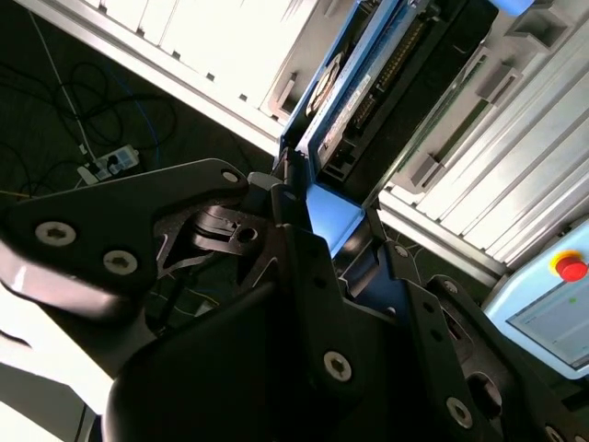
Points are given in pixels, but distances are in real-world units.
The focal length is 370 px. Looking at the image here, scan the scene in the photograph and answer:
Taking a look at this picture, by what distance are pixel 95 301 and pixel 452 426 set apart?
2.67 inches

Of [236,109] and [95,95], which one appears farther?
[95,95]

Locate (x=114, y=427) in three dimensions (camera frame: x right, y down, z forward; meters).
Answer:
(-0.025, 0.029, 0.051)

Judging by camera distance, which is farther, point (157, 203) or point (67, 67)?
point (67, 67)

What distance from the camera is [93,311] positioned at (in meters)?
0.06

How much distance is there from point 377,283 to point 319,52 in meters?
0.30

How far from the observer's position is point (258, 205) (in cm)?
11.5

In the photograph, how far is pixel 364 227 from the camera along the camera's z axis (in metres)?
0.13

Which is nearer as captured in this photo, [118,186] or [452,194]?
[118,186]

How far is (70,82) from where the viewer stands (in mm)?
1159

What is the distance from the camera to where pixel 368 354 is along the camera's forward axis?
0.08 metres

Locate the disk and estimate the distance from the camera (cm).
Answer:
(354,102), 13.2 cm

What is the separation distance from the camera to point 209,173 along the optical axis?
0.10 metres

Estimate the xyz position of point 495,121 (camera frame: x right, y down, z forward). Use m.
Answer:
(0.218, -0.105, 0.388)

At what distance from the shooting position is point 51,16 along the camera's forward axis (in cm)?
35.3

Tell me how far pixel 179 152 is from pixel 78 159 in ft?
1.19

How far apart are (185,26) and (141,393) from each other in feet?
1.25

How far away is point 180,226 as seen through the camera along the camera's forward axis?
96mm
